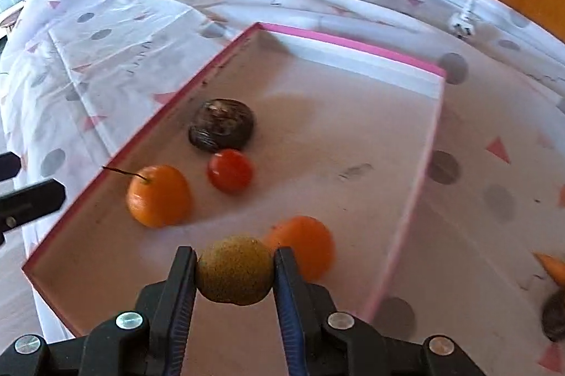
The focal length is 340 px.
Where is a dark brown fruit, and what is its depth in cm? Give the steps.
Position in the image: (223, 122)
Edges: (190, 123), (254, 129)
Size in pixels = sqrt((254 - 190)^2 + (129 - 123)^2) = 64 px
Physical size ≈ 4.8 cm
Depth = focal length * physical size / size in pixels = 340 * 4.8 / 64 = 25.5 cm
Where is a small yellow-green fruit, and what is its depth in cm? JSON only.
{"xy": [236, 269], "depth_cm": 10.6}
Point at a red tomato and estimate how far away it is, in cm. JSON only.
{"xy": [230, 170], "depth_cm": 21.8}
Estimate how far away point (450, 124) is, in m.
0.24
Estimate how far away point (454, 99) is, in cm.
25.3
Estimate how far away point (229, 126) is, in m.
0.24
